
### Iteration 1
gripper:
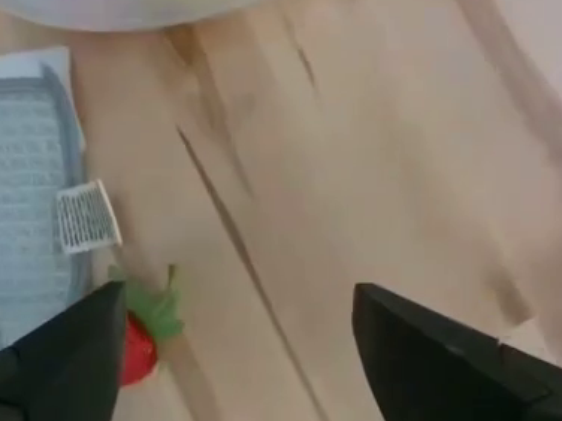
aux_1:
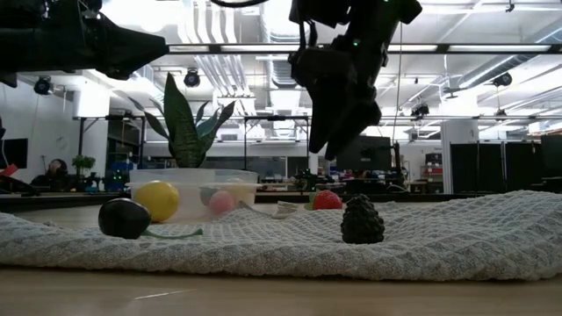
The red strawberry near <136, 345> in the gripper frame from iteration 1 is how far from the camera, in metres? 0.152 metres

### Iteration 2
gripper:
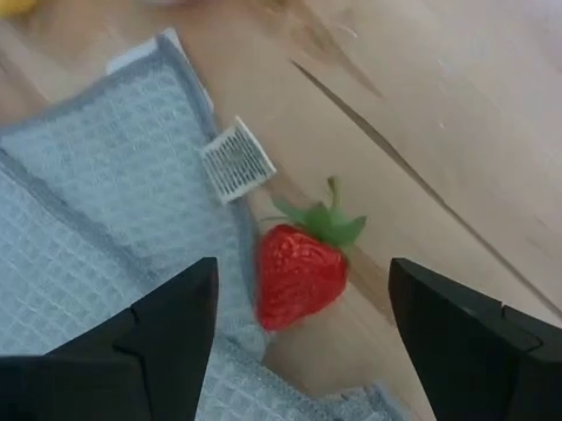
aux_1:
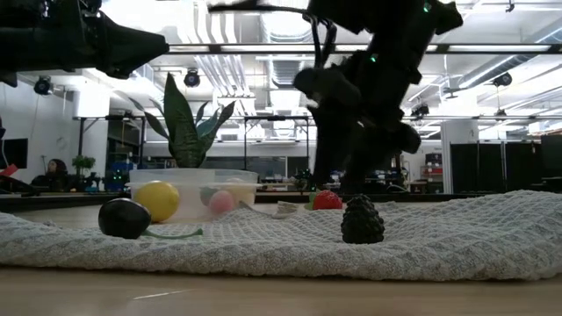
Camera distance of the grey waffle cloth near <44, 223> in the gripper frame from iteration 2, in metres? 0.157 metres
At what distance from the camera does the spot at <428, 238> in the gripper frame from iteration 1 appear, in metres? 0.191 metres
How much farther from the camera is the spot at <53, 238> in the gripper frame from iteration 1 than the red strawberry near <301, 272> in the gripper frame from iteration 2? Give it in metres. 0.058 metres
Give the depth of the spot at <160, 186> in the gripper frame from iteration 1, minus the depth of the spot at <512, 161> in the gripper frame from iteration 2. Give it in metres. 0.047 metres
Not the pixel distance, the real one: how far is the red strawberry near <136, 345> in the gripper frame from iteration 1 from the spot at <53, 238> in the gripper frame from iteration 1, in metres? 0.056 metres
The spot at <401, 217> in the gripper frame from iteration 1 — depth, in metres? 0.190 metres
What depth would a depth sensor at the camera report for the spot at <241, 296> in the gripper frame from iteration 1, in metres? 0.182 metres
